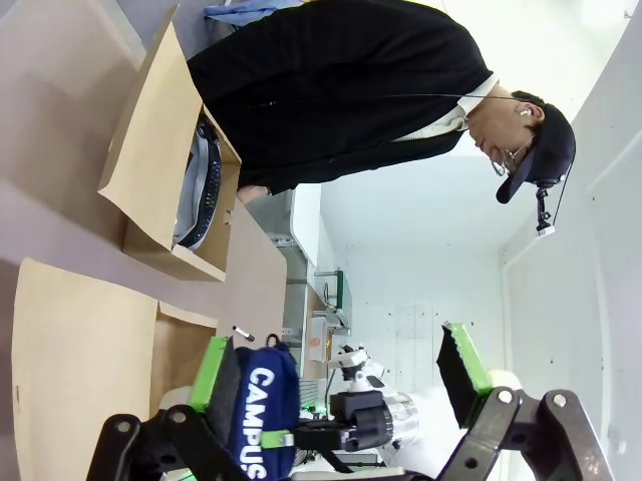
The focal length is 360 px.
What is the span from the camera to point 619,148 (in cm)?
166.6

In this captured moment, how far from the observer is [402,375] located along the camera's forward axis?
3.46 m

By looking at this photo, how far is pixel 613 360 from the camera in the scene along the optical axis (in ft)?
5.26

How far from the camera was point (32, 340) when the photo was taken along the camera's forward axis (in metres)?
0.23

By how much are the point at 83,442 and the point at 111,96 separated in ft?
1.41

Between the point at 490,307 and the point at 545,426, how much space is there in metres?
3.89

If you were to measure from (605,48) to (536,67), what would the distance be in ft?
1.93

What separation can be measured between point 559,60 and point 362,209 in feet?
7.41

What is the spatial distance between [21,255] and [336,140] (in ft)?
1.96

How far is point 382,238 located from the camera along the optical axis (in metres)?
3.94

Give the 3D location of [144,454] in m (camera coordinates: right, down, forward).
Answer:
(-0.051, 0.060, 0.085)

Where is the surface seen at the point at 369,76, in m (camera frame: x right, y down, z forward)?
(0.090, -0.311, 0.615)

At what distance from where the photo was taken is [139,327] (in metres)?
0.37

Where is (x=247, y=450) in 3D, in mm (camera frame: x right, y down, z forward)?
(-94, 262, 408)

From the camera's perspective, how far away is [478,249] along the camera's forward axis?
3799 millimetres

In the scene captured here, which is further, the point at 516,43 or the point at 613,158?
the point at 516,43

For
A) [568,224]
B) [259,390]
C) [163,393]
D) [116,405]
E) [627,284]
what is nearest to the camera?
[116,405]

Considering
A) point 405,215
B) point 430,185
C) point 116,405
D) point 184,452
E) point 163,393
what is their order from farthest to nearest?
point 405,215
point 430,185
point 163,393
point 116,405
point 184,452

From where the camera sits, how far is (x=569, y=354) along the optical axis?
83.99 inches

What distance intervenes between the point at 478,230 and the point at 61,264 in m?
3.74

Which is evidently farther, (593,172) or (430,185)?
(430,185)

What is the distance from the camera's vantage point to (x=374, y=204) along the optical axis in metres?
3.45

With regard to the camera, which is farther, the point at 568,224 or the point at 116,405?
the point at 568,224
